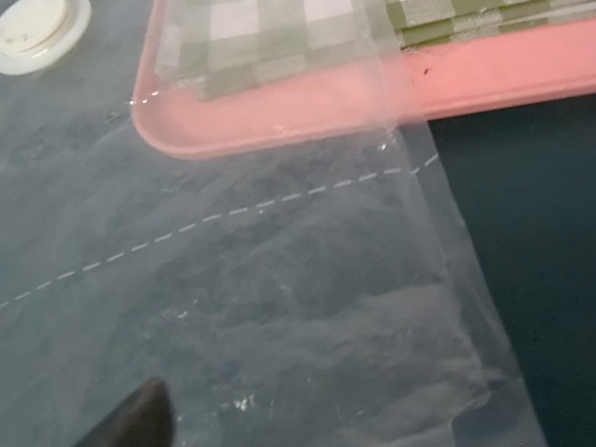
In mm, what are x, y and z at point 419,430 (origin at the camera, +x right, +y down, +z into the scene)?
(41, 61, 165)

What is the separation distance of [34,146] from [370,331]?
184mm

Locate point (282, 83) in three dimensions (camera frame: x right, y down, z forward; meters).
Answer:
(-0.006, -0.064, 0.232)

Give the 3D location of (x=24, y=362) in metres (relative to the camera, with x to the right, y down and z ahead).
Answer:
(-0.099, 0.045, 0.212)

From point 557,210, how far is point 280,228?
113 millimetres

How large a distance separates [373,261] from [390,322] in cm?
2.3

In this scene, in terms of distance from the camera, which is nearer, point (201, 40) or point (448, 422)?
point (448, 422)

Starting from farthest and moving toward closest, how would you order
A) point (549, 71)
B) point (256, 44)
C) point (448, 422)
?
point (256, 44), point (549, 71), point (448, 422)

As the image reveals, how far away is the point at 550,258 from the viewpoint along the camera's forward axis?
0.577ft

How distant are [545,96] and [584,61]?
28mm

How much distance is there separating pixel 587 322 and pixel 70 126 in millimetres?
245

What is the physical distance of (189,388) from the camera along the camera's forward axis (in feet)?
0.630

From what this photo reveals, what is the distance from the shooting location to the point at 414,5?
0.749 feet

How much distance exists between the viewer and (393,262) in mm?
189

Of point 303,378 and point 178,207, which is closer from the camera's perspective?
point 303,378

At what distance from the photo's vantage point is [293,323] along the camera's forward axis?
0.625ft

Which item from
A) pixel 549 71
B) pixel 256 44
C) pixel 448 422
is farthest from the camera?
pixel 256 44

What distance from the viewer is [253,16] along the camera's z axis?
25.1cm

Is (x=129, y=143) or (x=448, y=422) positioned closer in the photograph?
(x=448, y=422)

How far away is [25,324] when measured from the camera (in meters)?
0.218

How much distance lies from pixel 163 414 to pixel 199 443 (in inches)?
3.33

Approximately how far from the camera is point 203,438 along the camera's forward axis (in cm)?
18.4

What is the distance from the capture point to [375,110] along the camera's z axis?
213mm
